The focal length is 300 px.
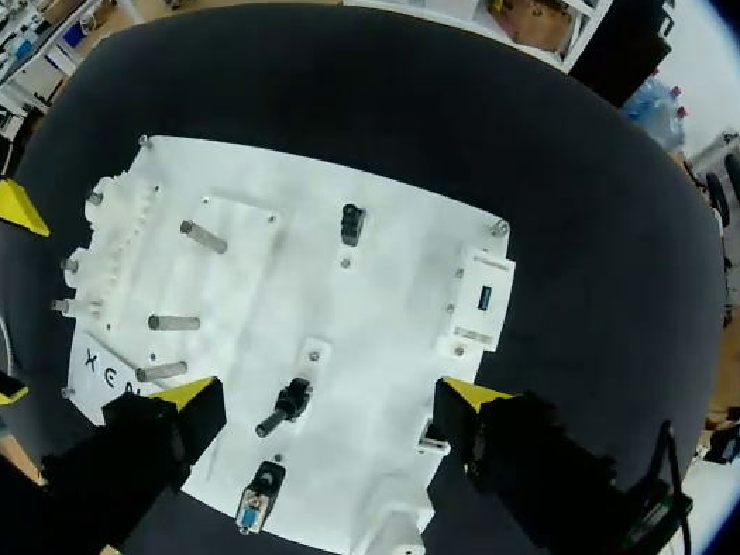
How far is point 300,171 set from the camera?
0.178 m

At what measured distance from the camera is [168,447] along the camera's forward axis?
5.8cm

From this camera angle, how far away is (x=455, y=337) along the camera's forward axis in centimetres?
14.3

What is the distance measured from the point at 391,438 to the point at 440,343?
6.2cm

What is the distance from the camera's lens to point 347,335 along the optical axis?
16.2 centimetres

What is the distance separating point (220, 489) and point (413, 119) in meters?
0.292

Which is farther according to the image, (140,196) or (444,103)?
(444,103)

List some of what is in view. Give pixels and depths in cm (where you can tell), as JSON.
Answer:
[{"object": "white socket block", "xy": [477, 295], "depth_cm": 14.6}, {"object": "white board", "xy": [399, 302], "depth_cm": 16.5}, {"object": "smaller socket", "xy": [432, 435]}, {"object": "little black plug", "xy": [289, 402], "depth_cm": 12.0}]

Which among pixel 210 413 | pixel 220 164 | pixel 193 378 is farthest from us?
pixel 220 164

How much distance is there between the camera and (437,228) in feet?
0.567

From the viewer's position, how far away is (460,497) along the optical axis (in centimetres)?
15.1

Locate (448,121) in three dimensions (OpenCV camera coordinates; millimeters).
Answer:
(60, -114, 193)

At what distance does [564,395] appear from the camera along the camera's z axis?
0.163 m

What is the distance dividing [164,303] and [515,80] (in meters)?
0.334

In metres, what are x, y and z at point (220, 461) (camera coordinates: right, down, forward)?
(-0.093, 0.119, 0.147)

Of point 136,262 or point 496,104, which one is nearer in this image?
point 136,262

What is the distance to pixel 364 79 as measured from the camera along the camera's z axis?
0.199 metres

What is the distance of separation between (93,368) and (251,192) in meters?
0.192
